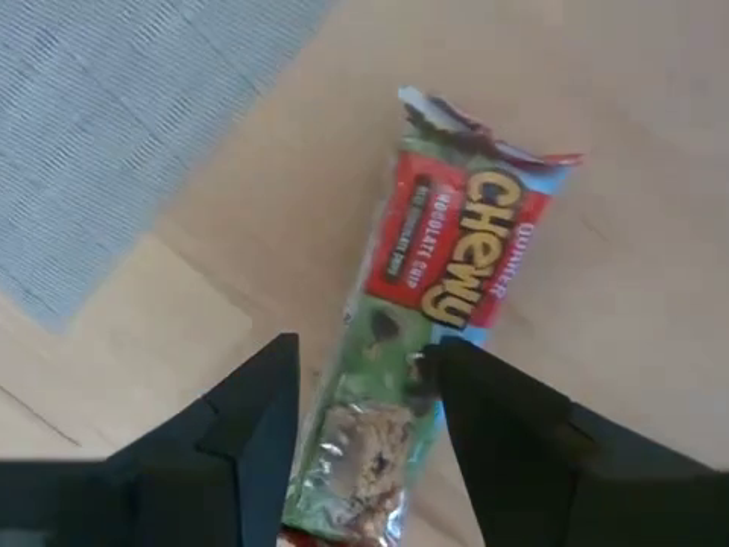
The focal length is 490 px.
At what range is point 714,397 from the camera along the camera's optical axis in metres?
0.130

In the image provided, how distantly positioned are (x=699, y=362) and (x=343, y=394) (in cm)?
8.9

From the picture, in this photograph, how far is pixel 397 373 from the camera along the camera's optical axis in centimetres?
10.4

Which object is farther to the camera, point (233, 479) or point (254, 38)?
point (254, 38)

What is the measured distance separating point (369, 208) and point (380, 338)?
0.032 m

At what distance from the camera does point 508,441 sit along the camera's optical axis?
0.072 meters

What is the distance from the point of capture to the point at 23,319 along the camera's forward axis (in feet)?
0.417

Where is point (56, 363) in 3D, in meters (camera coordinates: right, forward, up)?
(-0.087, 0.130, -0.025)

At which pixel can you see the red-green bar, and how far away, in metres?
(448, 260), 0.097 metres

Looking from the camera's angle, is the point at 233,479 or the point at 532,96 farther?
the point at 532,96

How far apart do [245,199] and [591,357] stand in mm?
95

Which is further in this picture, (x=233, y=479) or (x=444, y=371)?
(x=444, y=371)

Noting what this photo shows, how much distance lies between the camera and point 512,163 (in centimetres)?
9.4

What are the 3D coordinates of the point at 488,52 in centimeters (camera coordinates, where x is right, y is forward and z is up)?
(2.6, 10.8, 4.8)

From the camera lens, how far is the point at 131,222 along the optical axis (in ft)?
0.391

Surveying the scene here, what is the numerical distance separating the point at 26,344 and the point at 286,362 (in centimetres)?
9.3

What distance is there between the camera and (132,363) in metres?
0.130

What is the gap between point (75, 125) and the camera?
0.113 m
